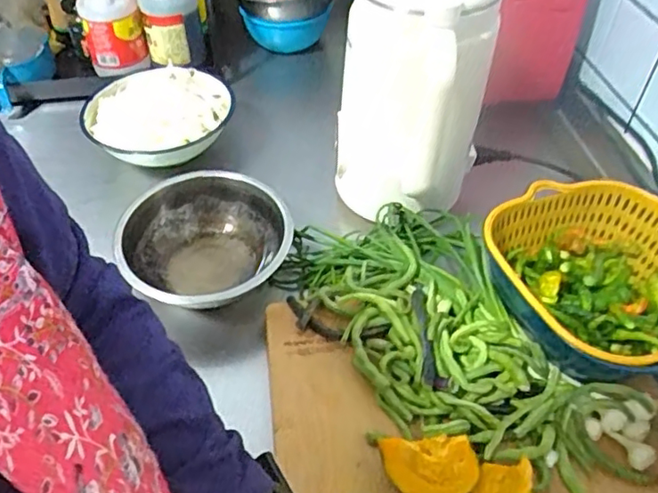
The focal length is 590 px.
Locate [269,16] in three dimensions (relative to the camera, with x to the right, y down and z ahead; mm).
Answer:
(-97, -368, 937)

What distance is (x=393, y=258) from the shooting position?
636 millimetres

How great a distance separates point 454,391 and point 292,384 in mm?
144

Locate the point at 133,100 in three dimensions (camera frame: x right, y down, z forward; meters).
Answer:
(-0.263, -0.196, 0.770)

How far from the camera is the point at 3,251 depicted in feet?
0.651

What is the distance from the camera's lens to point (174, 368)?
1.161ft

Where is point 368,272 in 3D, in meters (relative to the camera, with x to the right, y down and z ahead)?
(0.041, 0.029, 0.649)

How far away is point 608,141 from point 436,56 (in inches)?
14.63

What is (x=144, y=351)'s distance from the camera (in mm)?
347

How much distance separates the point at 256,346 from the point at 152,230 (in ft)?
0.609

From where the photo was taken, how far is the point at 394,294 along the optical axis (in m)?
0.593

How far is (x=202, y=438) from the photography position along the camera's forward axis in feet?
1.101

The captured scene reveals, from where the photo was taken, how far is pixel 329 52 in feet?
3.124

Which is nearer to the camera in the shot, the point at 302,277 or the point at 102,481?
the point at 102,481

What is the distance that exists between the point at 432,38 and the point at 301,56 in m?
0.470

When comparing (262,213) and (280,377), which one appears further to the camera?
(262,213)

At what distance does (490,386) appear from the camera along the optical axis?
511mm

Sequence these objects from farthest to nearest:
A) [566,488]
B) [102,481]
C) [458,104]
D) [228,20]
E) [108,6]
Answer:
[228,20], [108,6], [458,104], [566,488], [102,481]

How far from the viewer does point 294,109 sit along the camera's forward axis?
0.908 metres

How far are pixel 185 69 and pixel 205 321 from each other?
15.28 inches

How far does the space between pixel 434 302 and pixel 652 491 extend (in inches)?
8.91

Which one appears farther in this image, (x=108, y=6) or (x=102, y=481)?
(x=108, y=6)

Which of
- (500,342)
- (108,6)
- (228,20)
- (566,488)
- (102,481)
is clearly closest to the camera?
(102,481)
